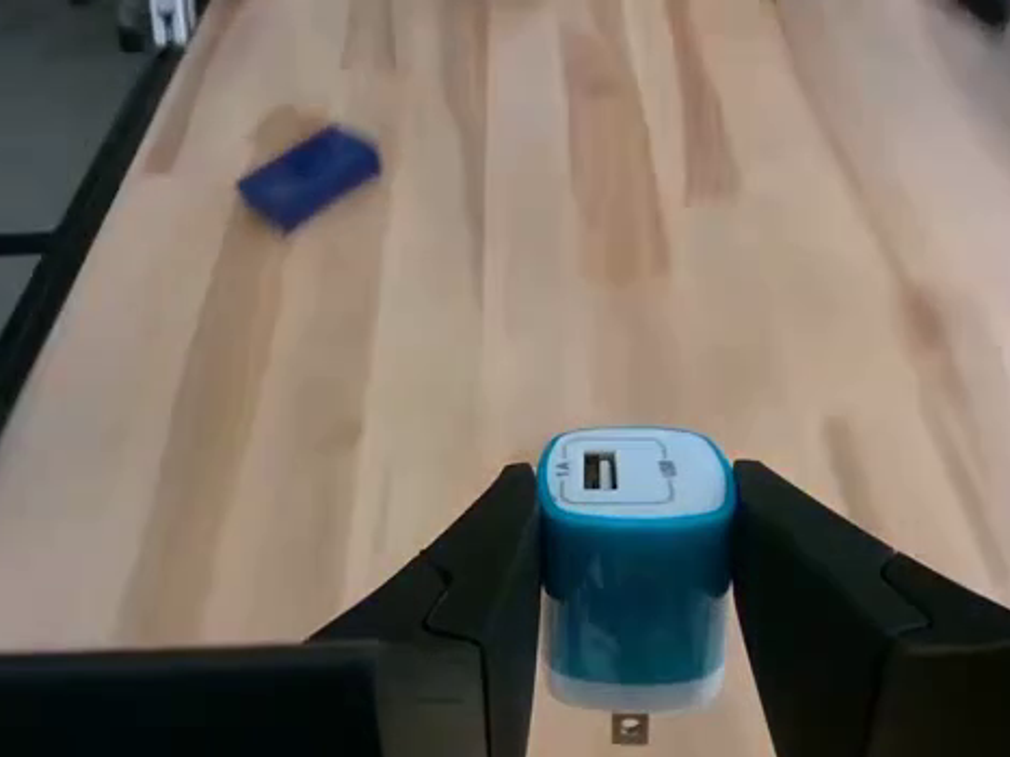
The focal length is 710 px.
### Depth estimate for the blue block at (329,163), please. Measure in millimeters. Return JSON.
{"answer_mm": 344}

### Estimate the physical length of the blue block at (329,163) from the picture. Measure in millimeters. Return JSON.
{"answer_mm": 63}

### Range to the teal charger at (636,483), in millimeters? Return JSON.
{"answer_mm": 102}

